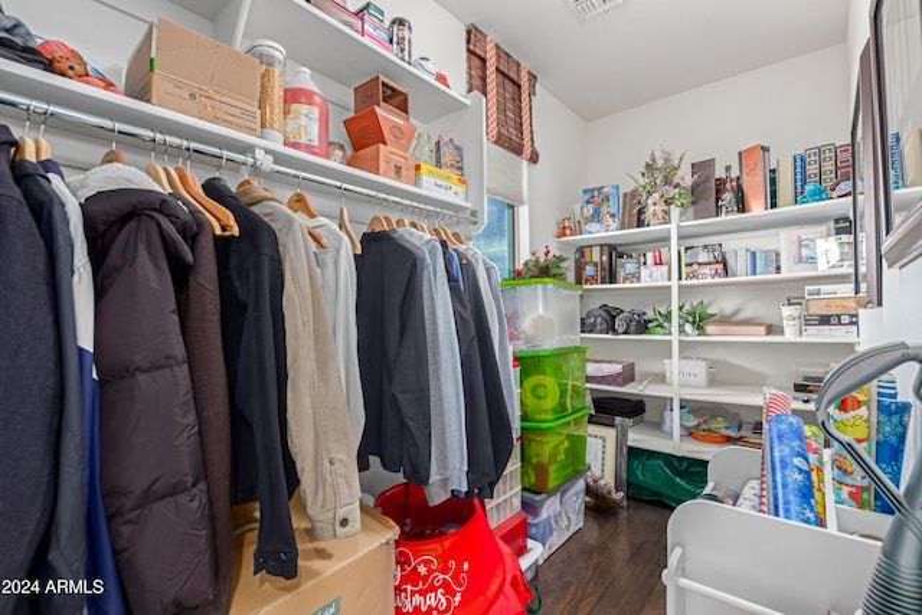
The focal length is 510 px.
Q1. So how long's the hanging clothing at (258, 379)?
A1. roughly 0.91 metres

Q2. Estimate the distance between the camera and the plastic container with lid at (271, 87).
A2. roughly 1.56 metres

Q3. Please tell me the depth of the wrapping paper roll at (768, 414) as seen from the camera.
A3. roughly 1.38 metres

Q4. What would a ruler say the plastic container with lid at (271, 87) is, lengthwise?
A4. roughly 0.31 metres

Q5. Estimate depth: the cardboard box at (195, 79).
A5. roughly 1.36 metres

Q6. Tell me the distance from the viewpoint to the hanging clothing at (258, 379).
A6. roughly 1.12 metres

